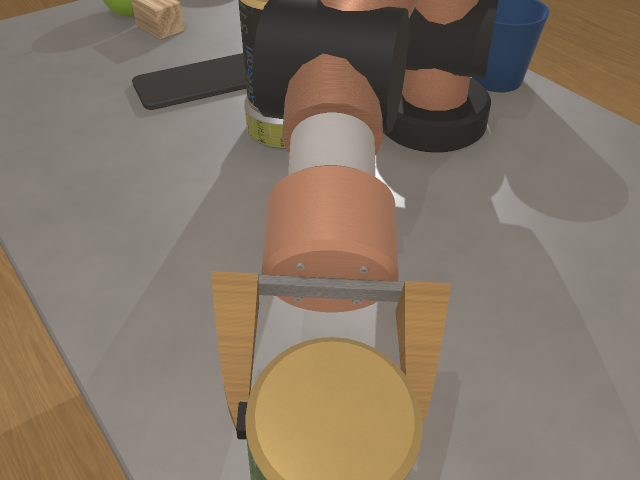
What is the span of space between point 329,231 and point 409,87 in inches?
13.41

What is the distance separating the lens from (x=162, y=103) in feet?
2.356

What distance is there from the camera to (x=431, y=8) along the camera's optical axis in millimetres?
575

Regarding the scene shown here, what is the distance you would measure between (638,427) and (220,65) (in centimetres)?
56.7

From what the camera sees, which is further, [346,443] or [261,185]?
[261,185]

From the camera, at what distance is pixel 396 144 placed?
0.667 meters

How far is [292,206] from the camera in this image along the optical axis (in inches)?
14.43

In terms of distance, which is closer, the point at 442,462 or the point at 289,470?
the point at 289,470

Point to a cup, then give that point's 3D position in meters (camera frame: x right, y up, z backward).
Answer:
(513, 43), at (0.198, 0.201, -0.691)

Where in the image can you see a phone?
(190, 82)

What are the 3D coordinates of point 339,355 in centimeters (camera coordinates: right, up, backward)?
(0.8, -5.0, -29.3)

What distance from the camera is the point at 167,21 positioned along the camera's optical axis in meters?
0.834

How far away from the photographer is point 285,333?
19.30 inches

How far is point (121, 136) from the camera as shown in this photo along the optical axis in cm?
68.3

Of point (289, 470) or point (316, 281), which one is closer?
point (289, 470)

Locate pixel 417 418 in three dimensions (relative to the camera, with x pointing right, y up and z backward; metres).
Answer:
(0.041, -0.074, -0.281)

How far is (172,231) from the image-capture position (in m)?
0.575

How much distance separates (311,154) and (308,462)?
0.624ft
